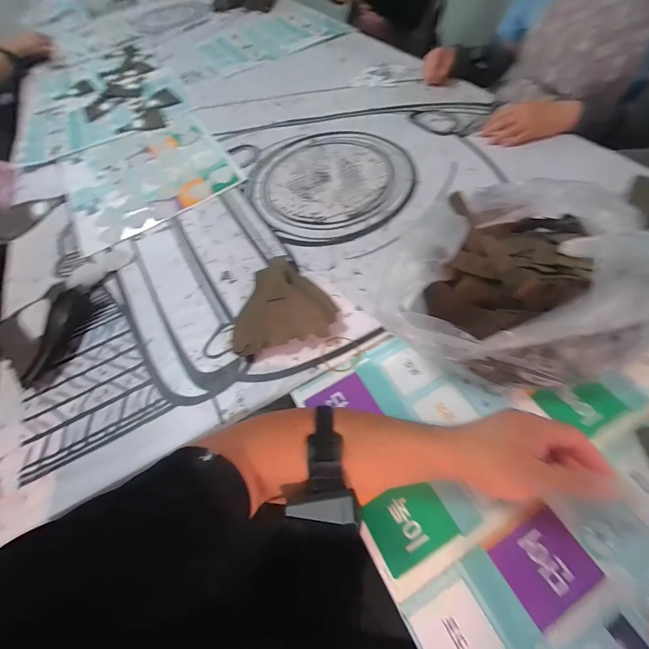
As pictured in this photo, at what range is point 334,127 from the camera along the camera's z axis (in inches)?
30.16

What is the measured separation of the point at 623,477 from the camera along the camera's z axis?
1.098 feet

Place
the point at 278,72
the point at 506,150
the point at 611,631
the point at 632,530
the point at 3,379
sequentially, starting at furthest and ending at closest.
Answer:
the point at 278,72, the point at 506,150, the point at 3,379, the point at 632,530, the point at 611,631

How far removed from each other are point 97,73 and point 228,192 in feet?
3.096

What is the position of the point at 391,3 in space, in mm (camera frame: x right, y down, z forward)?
(265, -1276, 1161)

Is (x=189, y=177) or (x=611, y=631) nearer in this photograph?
(x=611, y=631)

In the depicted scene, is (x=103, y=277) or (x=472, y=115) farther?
(x=472, y=115)

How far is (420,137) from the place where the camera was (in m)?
0.692

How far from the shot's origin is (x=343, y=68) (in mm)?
1031

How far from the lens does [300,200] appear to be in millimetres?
620

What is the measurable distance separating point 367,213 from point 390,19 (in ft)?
4.034

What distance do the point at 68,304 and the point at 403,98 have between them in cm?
100.1

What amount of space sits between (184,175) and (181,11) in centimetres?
127.0

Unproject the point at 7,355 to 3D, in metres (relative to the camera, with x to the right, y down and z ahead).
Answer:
(-0.538, 0.053, 0.497)

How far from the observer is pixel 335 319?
450 millimetres

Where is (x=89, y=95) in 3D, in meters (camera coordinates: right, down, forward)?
(-0.807, -0.787, 1.006)

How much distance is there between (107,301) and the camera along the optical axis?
0.546 m

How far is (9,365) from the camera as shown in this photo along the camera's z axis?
1.584 feet

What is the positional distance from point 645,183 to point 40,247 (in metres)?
1.215

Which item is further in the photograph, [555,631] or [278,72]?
[278,72]

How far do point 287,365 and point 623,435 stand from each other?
431mm

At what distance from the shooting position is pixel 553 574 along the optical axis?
0.294 metres

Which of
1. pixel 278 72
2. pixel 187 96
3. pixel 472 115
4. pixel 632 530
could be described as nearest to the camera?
pixel 632 530
